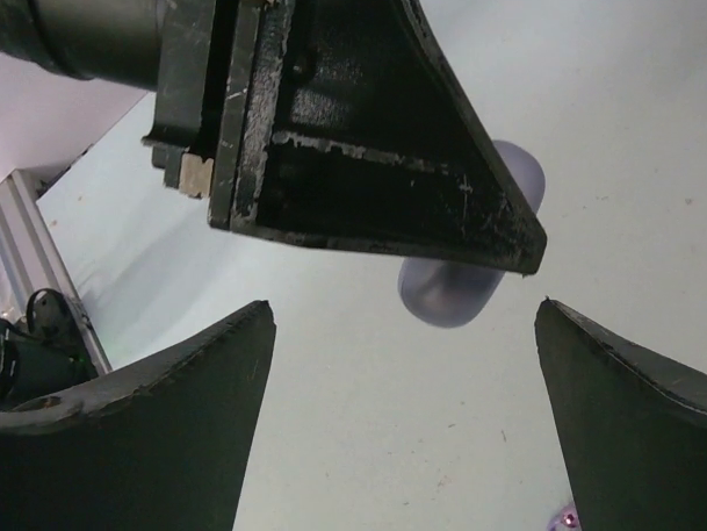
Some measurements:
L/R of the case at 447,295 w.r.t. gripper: right
